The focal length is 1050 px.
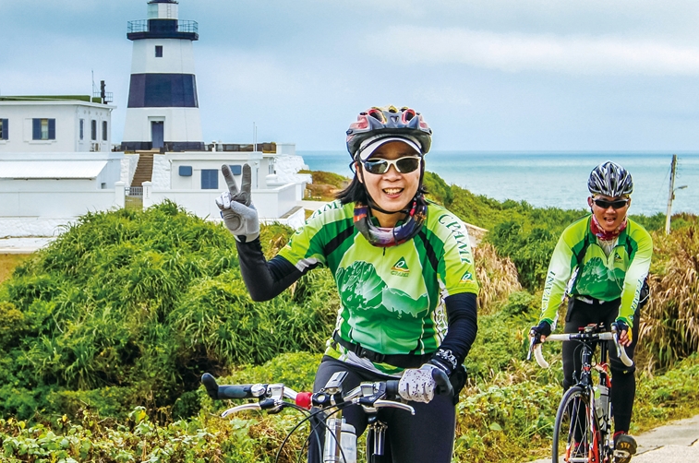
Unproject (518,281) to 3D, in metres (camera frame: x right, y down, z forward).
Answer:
(3.19, 0.95, 20.28)

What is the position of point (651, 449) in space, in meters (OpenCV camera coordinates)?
(2.41, 1.75, 8.70)

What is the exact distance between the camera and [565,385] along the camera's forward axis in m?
6.86

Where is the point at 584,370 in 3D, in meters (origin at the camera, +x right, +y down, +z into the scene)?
(1.42, 0.84, 6.54)

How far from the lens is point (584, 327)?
6.81 metres

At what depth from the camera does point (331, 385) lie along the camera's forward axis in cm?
394

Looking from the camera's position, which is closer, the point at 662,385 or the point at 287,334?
the point at 662,385

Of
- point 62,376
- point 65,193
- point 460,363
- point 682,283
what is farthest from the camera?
point 65,193

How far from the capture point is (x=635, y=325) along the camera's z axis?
758 centimetres

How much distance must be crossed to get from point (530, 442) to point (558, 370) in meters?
2.64

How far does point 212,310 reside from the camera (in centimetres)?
1619

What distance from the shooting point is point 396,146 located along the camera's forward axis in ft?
14.3

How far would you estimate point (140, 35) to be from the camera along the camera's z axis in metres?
61.6

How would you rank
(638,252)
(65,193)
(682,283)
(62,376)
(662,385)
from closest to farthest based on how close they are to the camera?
1. (638,252)
2. (662,385)
3. (682,283)
4. (62,376)
5. (65,193)

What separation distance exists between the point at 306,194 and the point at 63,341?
1501 inches

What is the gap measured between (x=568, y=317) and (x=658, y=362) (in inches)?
300

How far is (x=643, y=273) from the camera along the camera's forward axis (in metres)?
6.63

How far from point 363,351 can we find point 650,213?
42.2m

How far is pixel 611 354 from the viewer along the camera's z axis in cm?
677

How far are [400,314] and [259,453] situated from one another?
3.54 meters

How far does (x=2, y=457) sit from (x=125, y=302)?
41.5 ft

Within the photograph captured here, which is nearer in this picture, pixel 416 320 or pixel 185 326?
pixel 416 320

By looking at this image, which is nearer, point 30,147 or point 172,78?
point 30,147
